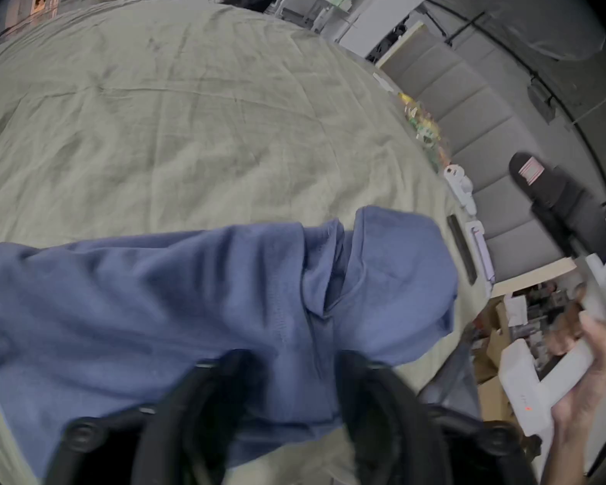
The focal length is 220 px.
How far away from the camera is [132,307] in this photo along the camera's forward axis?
88 millimetres

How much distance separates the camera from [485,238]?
1.886 feet

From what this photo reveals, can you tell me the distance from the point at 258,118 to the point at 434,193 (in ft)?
1.32

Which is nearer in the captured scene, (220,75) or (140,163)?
(140,163)

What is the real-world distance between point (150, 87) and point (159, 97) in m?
0.02

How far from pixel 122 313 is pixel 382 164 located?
37.0cm

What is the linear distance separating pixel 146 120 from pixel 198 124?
5.1 centimetres

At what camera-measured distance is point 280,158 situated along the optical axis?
209mm

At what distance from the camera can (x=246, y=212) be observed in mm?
165

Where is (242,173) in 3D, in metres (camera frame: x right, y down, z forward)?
(-0.051, -0.060, 0.177)

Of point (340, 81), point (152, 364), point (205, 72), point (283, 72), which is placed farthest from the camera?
point (340, 81)

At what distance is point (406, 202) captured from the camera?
32.2 centimetres

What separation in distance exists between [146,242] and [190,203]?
0.148 feet

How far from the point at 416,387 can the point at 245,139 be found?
1.086 ft

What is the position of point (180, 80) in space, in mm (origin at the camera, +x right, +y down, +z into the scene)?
(-137, -190, 181)

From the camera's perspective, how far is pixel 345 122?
0.32 m

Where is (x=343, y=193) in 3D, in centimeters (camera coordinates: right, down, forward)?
(4.5, -5.5, 24.0)

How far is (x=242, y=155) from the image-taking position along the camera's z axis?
0.18m

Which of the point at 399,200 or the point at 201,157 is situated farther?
the point at 399,200

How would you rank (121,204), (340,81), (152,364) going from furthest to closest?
(340,81)
(121,204)
(152,364)

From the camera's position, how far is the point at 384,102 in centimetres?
52.7

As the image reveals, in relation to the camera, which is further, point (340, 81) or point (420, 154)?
point (420, 154)

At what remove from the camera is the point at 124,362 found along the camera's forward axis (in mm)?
80
